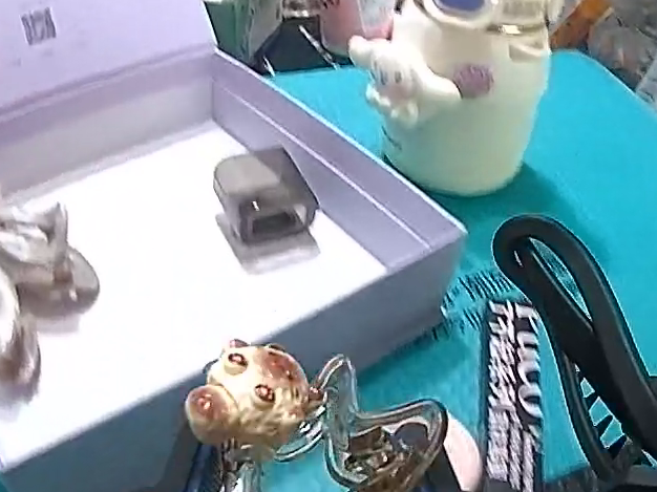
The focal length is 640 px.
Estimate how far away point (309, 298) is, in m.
0.324
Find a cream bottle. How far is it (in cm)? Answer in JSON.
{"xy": [464, 87], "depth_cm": 32.8}
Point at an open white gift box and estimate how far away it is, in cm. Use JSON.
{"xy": [390, 286], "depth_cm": 26.8}
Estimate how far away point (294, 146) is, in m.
0.370
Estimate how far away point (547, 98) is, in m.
0.505
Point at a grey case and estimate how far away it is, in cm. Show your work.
Pixel: (262, 204)
Endpoints: (249, 153), (283, 238)
Apparent span = sqrt((283 - 249)^2 + (238 - 153)^2) = 92 px
Physical span ≈ 5.0 cm
Distance = focal length * physical span / apparent span = 640 * 5.0 / 92 = 34.8 cm
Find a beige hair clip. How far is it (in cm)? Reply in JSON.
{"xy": [18, 278], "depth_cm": 28.6}
